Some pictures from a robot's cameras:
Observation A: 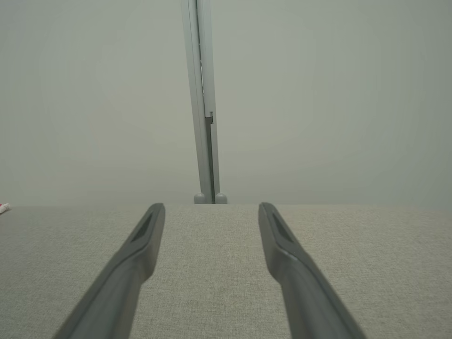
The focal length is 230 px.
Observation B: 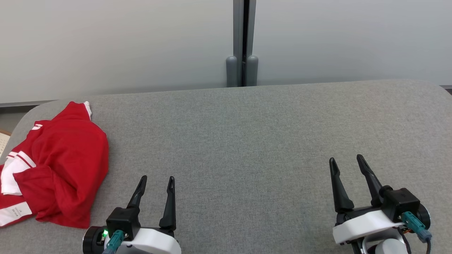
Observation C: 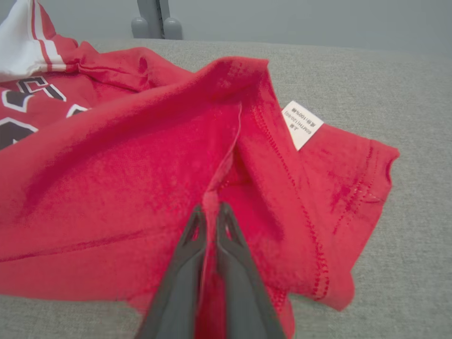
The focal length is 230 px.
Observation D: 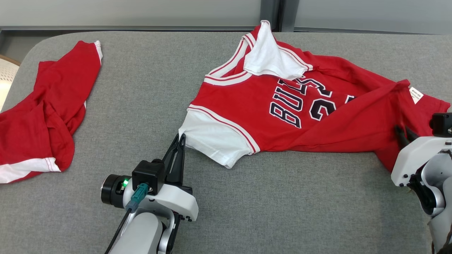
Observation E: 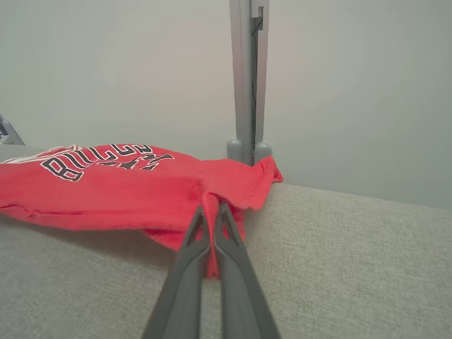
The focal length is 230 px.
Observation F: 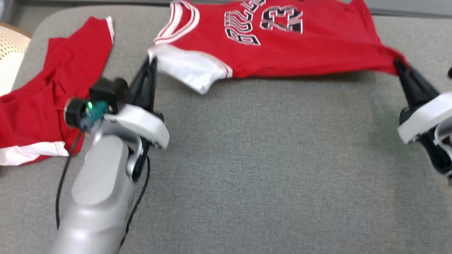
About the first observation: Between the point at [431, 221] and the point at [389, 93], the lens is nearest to the point at [431, 221].
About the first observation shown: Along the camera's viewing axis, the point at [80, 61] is 66.4 cm out.
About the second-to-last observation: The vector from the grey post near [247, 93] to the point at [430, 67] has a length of 30.3 cm.
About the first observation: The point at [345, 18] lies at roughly 59.2 cm from the camera.
